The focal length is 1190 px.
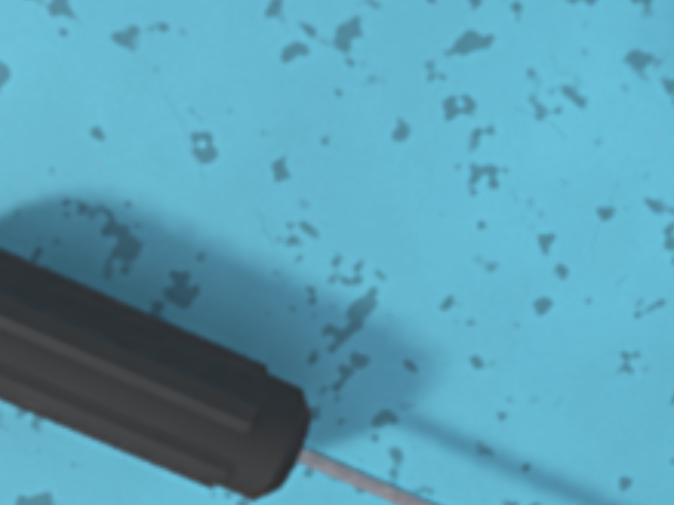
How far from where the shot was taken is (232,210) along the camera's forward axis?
0.200 metres

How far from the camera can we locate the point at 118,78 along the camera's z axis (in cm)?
19.2

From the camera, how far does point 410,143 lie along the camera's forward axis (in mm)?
197

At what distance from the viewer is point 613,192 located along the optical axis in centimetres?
20.1

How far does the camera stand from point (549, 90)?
19.6 centimetres

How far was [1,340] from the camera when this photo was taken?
182 millimetres

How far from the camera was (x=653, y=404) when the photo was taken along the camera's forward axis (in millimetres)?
213

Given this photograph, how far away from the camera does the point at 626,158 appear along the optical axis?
199mm

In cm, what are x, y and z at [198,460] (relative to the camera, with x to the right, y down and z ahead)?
(-2.2, 3.3, 18.8)

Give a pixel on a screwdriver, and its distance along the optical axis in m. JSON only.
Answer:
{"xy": [143, 386], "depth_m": 0.186}

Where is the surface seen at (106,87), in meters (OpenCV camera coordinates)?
(-0.037, -0.027, 0.193)
